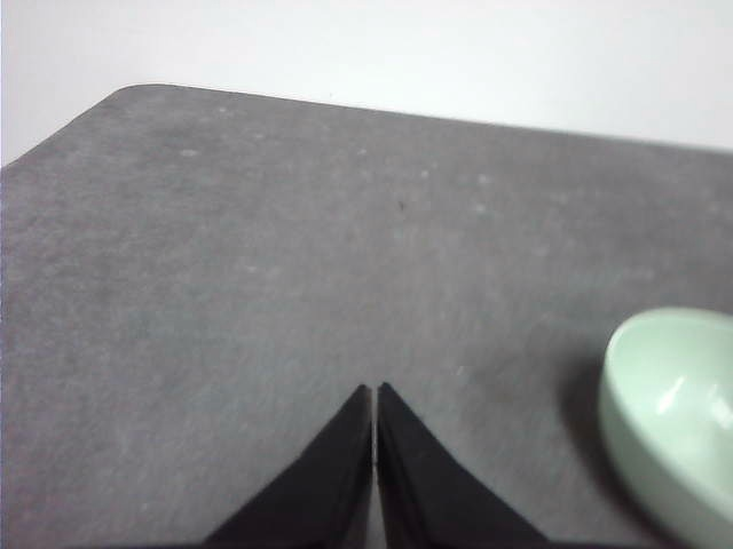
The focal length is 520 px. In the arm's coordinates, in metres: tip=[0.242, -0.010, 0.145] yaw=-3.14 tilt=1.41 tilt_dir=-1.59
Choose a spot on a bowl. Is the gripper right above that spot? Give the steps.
Bowl: at (675, 418)
Going straight down, the gripper lands: below the image
Gap right in the image ≈ 0.180 m
Gap up in the image ≈ 0.122 m
Image right, in the arm's axes = (cos(yaw), sin(yaw)) = (cos(-3.14), sin(-3.14)) = (-1.000, -0.002)
Image up, in the arm's axes = (-sin(yaw), cos(yaw)) = (0.002, -1.000)
Move = gap right × image right + gap up × image up = 0.180 × (-1.000, -0.002) + 0.122 × (0.002, -1.000) = (-0.180, -0.122) m
Goal = tip + move = (0.242, -0.010) + (-0.180, -0.122) = (0.062, -0.132) m
Length of the move = √((-0.180)² + (-0.122)²) = 0.217 m
Lined up (within 0.02 m)? 0.217 ≥ 0.02, so no
